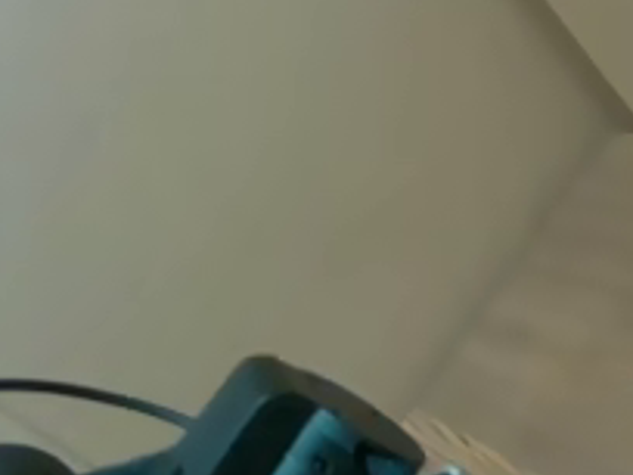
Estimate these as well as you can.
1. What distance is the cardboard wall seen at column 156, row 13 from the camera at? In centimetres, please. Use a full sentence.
The z-distance from the camera to the cardboard wall seen at column 156, row 13 is 94.4 centimetres.
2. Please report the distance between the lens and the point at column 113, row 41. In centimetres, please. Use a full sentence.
The distance between the lens and the point at column 113, row 41 is 93.3 centimetres.
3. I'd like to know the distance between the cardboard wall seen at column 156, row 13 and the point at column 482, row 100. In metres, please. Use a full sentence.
The direct distance between the cardboard wall seen at column 156, row 13 and the point at column 482, row 100 works out to 0.335 metres.
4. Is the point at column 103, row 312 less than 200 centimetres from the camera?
Yes
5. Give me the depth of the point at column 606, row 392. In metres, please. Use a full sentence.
The point at column 606, row 392 has a depth from the camera of 0.831 metres.
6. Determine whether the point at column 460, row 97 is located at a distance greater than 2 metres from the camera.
No
